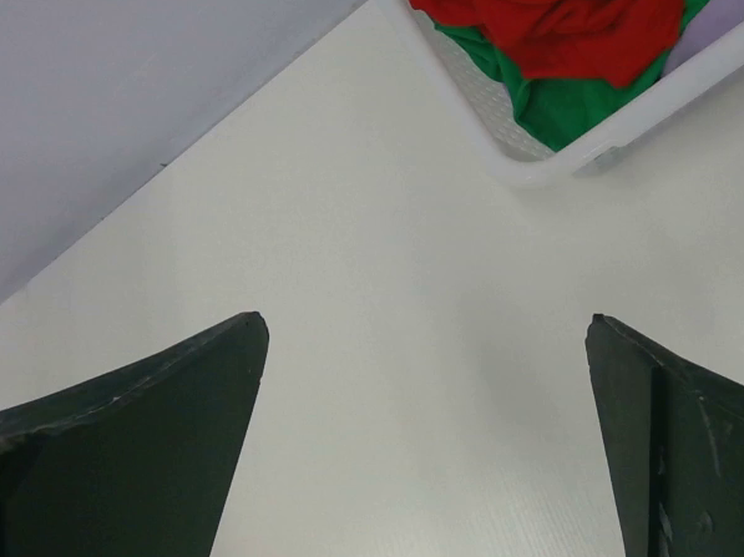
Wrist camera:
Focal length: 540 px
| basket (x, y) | <691, 72> |
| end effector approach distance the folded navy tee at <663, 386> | no folded navy tee visible |
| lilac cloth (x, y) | <740, 4> |
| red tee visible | true |
